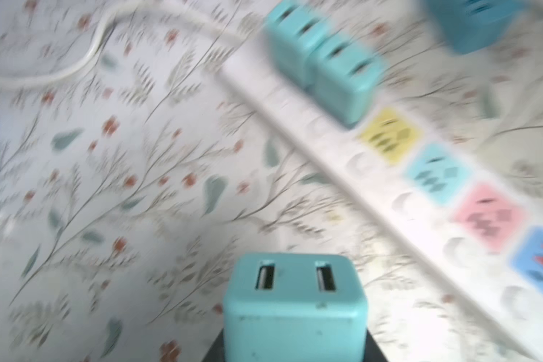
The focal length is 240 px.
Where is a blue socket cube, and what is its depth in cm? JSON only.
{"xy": [350, 69], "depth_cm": 14.6}
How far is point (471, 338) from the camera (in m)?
0.17
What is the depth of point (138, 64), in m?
0.25
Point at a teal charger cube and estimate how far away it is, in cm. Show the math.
Position in the image: (295, 298)
Edge pixels: (224, 325), (365, 333)
Size in pixels = √((365 − 224)² + (333 − 325)²) = 141 px
Actual size ≈ 3.8 cm
Depth = focal length × actual size ÷ size in pixels = 240 × 3.8 ÷ 141 = 6.5 cm
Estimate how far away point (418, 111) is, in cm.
21.9
